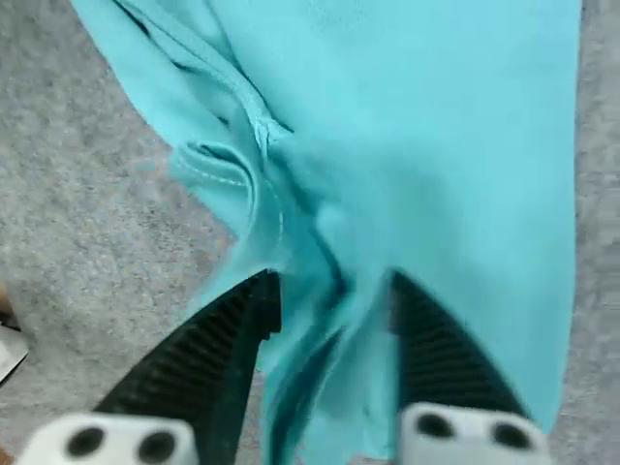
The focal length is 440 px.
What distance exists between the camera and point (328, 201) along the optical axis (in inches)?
6.22

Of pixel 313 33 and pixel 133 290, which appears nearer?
pixel 313 33

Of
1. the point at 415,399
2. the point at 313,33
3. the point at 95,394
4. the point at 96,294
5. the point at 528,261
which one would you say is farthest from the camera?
the point at 95,394

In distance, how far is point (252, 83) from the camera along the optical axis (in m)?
0.148

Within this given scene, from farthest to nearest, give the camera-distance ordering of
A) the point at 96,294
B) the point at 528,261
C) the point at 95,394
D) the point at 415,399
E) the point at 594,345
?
the point at 95,394 → the point at 96,294 → the point at 594,345 → the point at 528,261 → the point at 415,399

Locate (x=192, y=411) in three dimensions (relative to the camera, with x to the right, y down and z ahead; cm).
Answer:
(-2.1, 3.4, 8.2)

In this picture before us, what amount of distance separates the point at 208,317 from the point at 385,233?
7.8 centimetres

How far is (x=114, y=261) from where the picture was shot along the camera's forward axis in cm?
20.0

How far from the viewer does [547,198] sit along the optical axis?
150 mm

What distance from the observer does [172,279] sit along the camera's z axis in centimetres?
20.1

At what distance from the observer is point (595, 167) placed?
147 millimetres

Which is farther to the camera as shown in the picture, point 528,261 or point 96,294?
point 96,294

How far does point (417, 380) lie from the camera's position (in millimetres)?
88

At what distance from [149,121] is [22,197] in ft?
0.254

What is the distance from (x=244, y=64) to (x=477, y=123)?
0.078 metres

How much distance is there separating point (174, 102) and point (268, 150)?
3.6 cm

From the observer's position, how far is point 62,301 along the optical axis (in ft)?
0.709

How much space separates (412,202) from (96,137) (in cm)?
12.2

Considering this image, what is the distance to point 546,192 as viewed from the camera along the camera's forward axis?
0.489ft

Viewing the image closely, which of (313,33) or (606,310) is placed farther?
(606,310)

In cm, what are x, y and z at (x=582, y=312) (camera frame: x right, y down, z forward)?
(11.2, 3.4, 17.8)

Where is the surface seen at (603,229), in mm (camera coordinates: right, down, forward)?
(107, 1, 159)

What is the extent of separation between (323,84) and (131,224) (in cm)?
10.2
